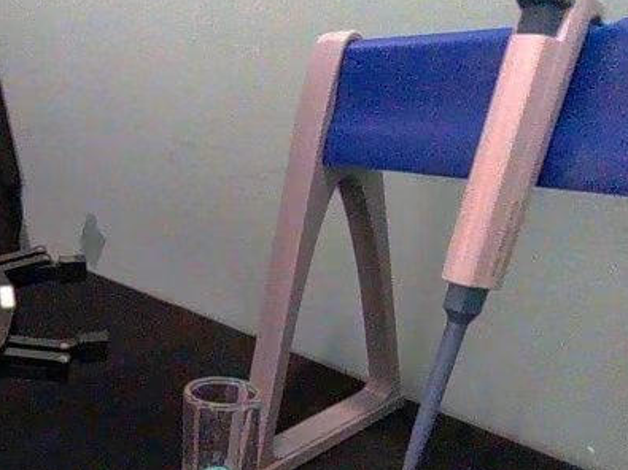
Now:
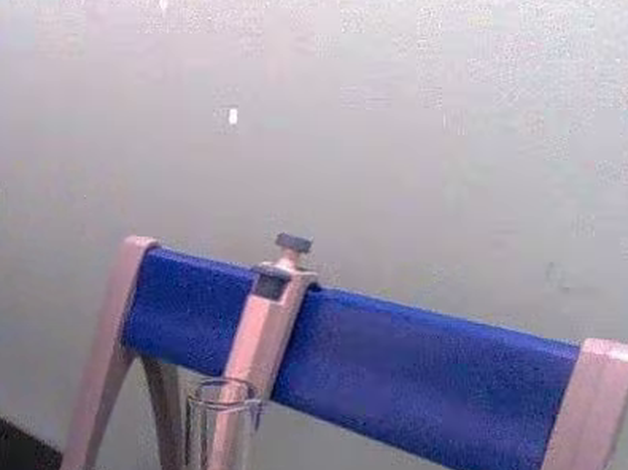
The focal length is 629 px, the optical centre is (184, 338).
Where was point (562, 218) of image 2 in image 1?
out of view
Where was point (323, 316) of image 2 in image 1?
[616, 56]
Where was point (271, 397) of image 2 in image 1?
[537, 183]
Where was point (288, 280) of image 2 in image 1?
[569, 3]
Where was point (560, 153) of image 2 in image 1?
out of view
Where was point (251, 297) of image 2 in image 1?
[515, 39]
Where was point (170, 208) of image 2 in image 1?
[357, 20]
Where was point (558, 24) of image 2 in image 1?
out of view
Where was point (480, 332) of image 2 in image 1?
out of view
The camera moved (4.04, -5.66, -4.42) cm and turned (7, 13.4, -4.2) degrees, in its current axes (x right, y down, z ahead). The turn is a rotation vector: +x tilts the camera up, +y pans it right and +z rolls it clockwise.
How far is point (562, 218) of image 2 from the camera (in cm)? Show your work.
Same point in image 1: out of view, so can't triangulate
Depth by eye ~ 35.4 cm
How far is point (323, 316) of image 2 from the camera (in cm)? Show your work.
Same point in image 1: (616, 56)
Lens distortion: small
Corrected for the turn = (616, 56) rotated by (-7, -13.4, 4.2) degrees = (428, 193)
Disparity in y = 193 - 316 = -123 px
Pixels from centre = 193 - 338 = -145 px
Depth = (focal length * move down - pixels from centre * move ahead) / disparity = (629 * (-5.66) - (-145) * (-4.42)) / (-123) = (-3560.14 - 640.9) / (-123) = -4201.04 / (-123) = 34.2 cm
